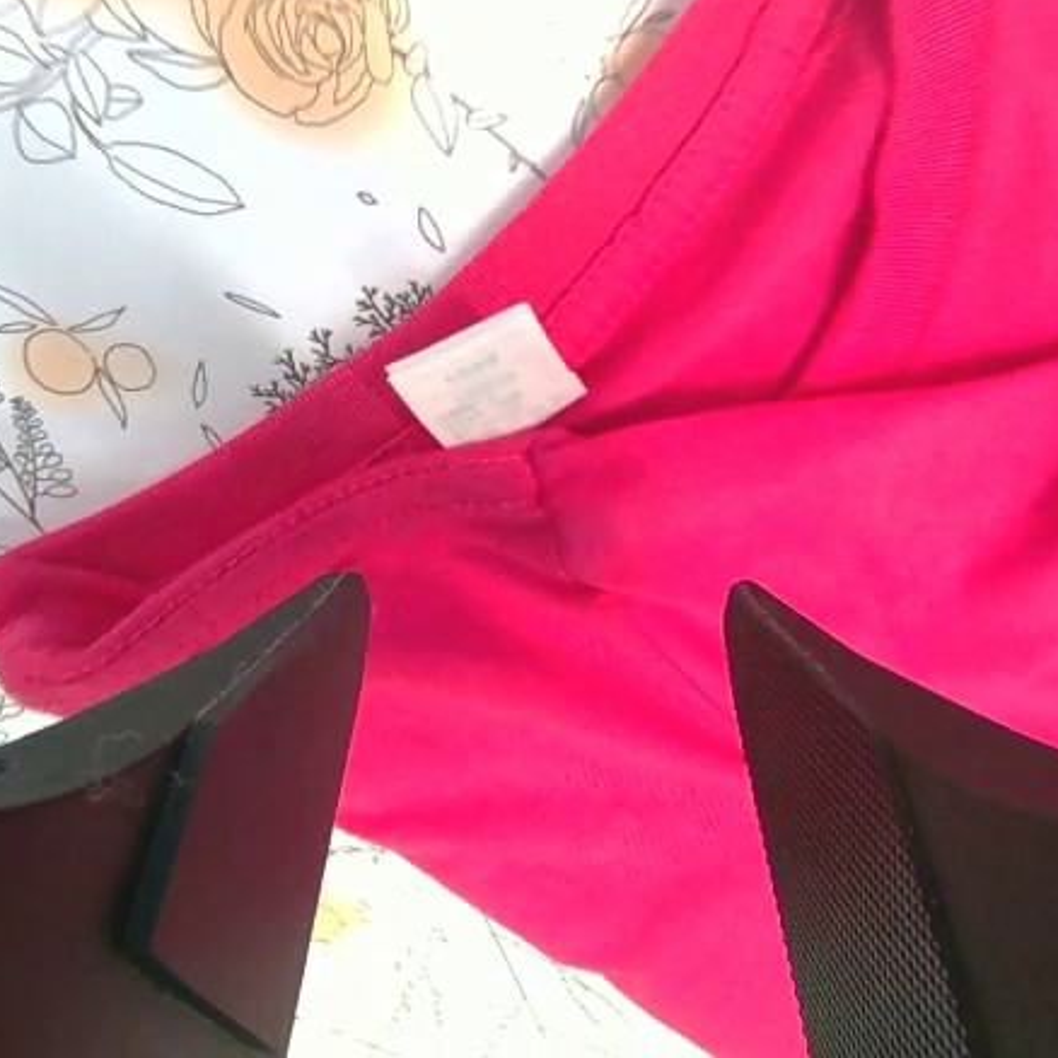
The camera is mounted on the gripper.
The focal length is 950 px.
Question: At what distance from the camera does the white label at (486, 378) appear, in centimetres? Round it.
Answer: The white label at (486, 378) sits about 16 centimetres away.

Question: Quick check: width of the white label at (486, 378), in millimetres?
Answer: My estimate is 26 millimetres.

